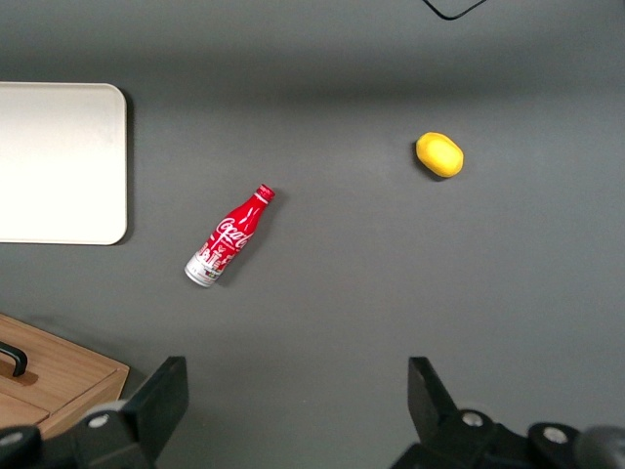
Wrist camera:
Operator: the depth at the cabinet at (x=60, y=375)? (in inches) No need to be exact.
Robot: 23
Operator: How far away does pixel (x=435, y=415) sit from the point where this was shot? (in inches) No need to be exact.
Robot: 4
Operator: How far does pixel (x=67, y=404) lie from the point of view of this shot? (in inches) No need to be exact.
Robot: 21
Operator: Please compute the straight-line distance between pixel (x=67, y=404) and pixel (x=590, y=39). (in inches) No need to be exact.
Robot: 39
